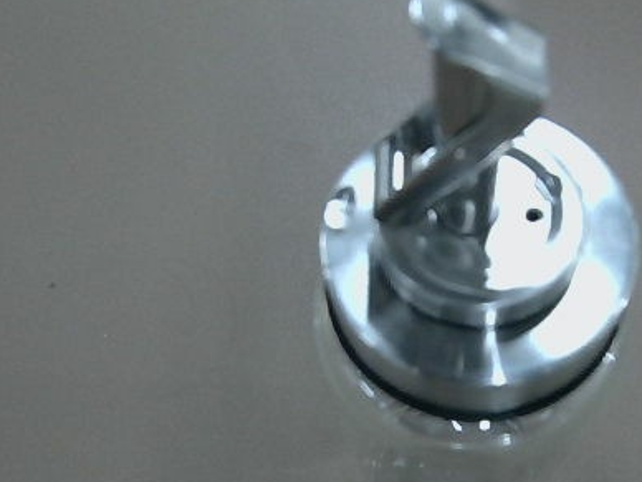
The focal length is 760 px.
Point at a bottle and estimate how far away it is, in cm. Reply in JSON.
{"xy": [479, 234], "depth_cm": 11.3}
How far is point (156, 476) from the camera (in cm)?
27.0
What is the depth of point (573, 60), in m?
0.35
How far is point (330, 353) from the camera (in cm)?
13.5
